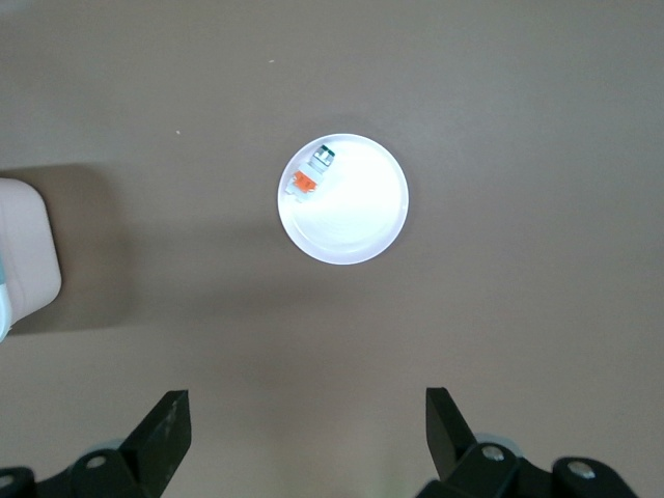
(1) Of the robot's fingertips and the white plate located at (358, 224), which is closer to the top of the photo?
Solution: the white plate located at (358, 224)
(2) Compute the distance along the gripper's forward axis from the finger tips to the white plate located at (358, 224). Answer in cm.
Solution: roughly 42.9 cm
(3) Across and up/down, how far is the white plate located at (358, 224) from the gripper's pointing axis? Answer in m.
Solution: right: 0.050 m, then up: 0.048 m
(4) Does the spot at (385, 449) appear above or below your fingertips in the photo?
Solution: below
